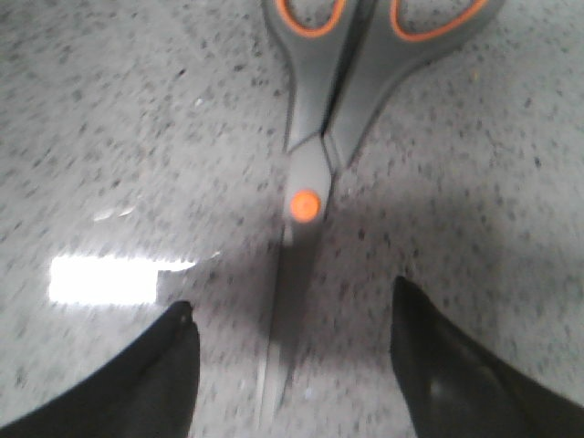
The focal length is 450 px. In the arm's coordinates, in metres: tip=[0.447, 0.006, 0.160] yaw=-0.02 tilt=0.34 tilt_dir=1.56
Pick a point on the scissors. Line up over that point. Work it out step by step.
Scissors: at (348, 63)
Where the gripper would land: (300, 296)
Offset right in the picture ≈ 0.018 m
Offset up in the picture ≈ 0.079 m
Picture right, in the arm's axes = (cos(yaw), sin(yaw)) = (cos(-0.02), sin(-0.02)) = (1.000, -0.020)
Picture up, in the arm's axes = (-sin(yaw), cos(yaw)) = (0.020, 1.000)
Move = offset right × picture right + offset up × picture up = 0.018 × (1.000, -0.020) + 0.079 × (0.020, 1.000) = (0.020, 0.079) m
Goal = tip + move = (0.447, 0.006) + (0.020, 0.079) = (0.467, 0.085) m
Distance to move = √(0.020² + 0.079²) = 0.081 m
Lined up before moving (within 0.02 m)? 0.081 ≥ 0.02, so no
